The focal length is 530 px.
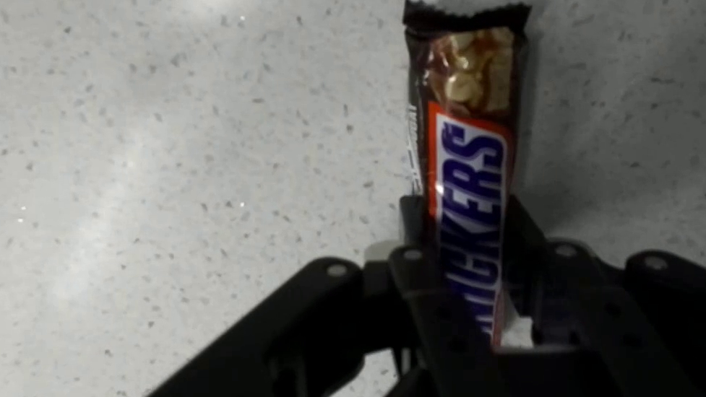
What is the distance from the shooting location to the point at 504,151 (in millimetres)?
136

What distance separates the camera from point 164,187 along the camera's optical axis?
186 mm

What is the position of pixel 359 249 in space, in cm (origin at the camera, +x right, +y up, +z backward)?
(0.2, -1.8, -18.5)

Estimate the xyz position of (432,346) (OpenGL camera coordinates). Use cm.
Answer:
(1.3, -2.5, -8.9)

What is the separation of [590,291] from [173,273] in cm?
14.9

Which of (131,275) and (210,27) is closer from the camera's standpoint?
(210,27)

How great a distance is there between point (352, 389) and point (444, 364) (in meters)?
0.136

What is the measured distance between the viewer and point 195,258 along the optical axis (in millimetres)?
196

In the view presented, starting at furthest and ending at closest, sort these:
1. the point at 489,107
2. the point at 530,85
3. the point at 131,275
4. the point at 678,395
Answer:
the point at 131,275
the point at 530,85
the point at 489,107
the point at 678,395

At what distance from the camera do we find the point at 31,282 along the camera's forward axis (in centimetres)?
21.0

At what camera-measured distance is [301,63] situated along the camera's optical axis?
6.40 inches

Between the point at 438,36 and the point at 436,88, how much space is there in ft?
0.042

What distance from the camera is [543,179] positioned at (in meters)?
0.167

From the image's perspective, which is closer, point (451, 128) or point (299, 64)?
point (451, 128)

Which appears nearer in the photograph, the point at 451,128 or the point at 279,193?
the point at 451,128

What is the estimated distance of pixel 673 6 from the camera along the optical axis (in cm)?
14.3

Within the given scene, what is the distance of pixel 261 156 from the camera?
17.7 centimetres

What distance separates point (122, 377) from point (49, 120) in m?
0.109

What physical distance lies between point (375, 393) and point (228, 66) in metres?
0.134

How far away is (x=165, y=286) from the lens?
0.665ft

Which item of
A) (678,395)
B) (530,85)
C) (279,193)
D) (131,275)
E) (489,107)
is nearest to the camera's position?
(678,395)

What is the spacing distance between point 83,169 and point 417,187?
11.8 cm

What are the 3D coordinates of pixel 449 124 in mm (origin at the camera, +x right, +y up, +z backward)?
(25, 19, -135)
